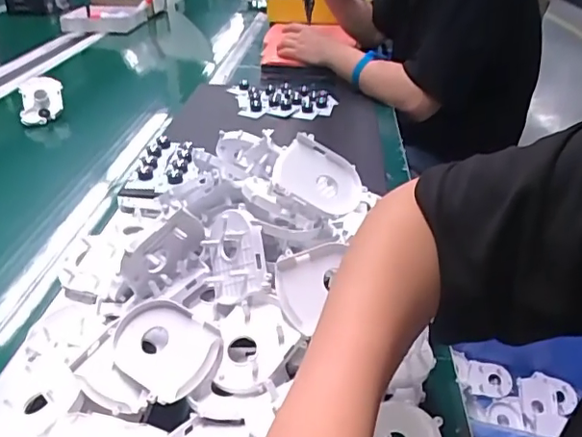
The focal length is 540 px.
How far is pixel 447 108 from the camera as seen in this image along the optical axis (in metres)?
1.029

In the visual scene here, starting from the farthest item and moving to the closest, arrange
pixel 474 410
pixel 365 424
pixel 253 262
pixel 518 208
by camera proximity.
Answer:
pixel 474 410, pixel 253 262, pixel 518 208, pixel 365 424

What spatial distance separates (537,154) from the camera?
0.304 m

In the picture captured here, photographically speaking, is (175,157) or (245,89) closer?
(175,157)

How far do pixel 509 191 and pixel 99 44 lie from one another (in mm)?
1379

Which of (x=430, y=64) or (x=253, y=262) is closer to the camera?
(x=253, y=262)

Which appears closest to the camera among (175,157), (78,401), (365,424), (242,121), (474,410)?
(365,424)

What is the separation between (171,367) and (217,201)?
18.3 centimetres

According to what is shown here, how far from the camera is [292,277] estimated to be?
447 millimetres

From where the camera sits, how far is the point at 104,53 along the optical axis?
5.009 feet

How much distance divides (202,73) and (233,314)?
1.526 metres

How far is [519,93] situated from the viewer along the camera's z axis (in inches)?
42.59

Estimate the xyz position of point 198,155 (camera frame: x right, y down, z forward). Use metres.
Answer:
(-0.099, -0.068, 0.582)

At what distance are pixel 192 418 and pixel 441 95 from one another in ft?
2.576

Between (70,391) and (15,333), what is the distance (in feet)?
0.596

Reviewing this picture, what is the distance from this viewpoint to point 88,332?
0.462 metres

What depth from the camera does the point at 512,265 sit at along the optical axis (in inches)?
11.79

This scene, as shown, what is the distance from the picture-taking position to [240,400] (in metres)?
0.417

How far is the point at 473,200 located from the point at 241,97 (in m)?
0.776

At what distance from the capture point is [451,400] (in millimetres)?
428

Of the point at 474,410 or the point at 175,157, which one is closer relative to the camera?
the point at 175,157

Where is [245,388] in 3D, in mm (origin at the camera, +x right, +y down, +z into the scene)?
(-35, 131, 417)

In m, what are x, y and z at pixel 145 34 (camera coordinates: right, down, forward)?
(-0.448, -0.568, 1.666)
